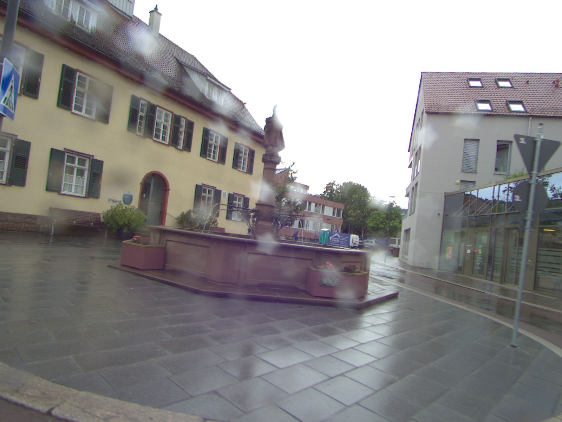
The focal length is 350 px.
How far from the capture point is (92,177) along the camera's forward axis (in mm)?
14303

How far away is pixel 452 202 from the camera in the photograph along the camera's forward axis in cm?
2474

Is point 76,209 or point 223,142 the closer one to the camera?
point 76,209

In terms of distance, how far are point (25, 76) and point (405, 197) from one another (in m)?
35.0

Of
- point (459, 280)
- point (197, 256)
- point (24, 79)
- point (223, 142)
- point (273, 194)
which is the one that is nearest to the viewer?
point (24, 79)

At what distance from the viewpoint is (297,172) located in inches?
1665

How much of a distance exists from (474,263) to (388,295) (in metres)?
14.7

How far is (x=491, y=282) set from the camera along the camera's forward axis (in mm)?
17890

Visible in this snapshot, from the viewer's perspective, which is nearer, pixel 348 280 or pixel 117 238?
pixel 348 280

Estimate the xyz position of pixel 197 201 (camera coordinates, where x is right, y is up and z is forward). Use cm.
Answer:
(-457, 49, 1916)

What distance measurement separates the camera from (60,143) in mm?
13307

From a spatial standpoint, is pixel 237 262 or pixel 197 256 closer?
pixel 237 262

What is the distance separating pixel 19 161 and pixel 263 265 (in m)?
10.4

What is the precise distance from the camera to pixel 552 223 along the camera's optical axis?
14731mm

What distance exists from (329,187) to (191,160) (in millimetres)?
60457

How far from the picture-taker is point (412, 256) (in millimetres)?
25309

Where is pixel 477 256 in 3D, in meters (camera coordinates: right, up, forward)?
(12.13, -2.71, 21.17)

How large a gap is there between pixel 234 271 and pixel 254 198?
1655 centimetres

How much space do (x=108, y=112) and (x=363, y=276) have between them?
12.7 metres

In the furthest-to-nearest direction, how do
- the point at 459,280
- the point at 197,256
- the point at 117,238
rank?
the point at 459,280, the point at 117,238, the point at 197,256

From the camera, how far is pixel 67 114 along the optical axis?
13.4m

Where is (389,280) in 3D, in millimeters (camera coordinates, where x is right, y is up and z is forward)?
(4356, -2698, 13812)

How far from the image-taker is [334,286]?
6.87 meters
